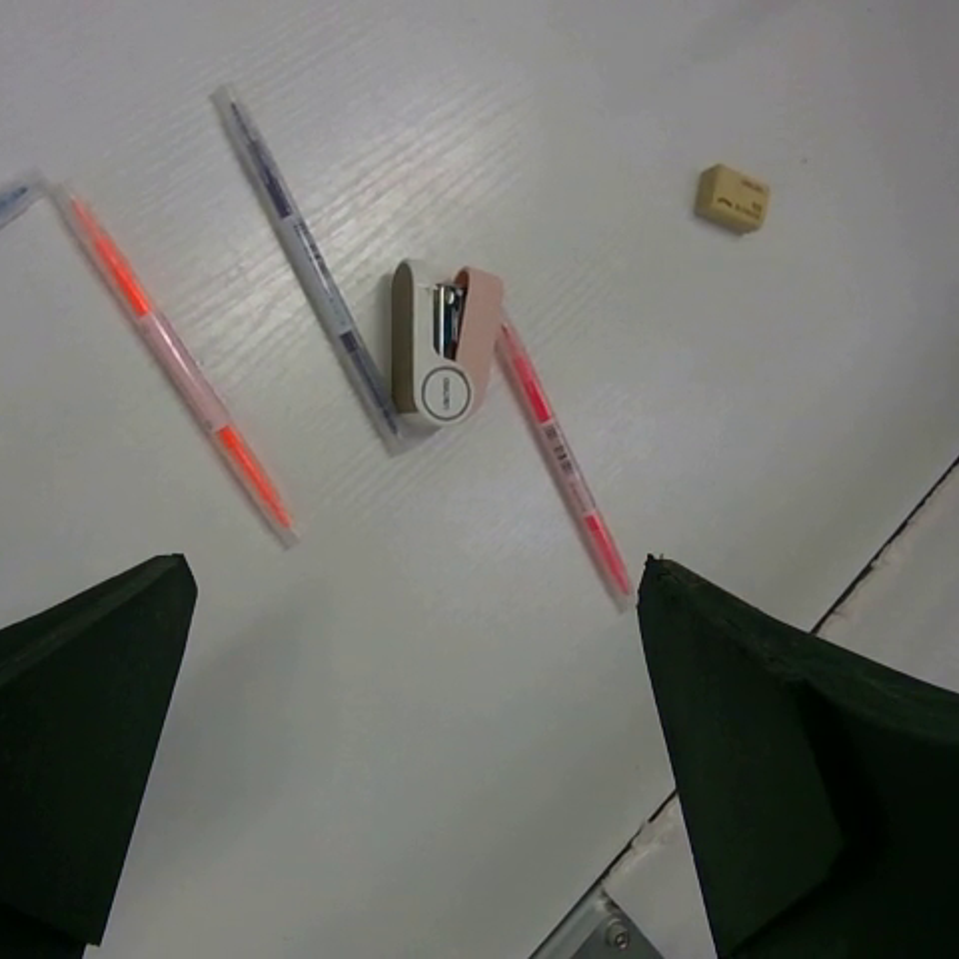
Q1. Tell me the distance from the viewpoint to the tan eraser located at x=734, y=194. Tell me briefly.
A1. About 369 millimetres from the camera.

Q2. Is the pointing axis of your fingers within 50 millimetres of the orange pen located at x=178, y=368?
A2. No.

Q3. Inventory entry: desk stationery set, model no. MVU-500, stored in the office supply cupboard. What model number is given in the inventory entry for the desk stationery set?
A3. MVU-500

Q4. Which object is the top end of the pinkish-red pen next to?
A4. The top end of the pinkish-red pen is next to the small pink and white stapler.

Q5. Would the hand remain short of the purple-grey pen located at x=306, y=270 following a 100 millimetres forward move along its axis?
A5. Yes.

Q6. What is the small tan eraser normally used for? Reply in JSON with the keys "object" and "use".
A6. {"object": "eraser", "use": "rubbing out pencil marks"}

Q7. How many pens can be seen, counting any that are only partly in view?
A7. Four pens

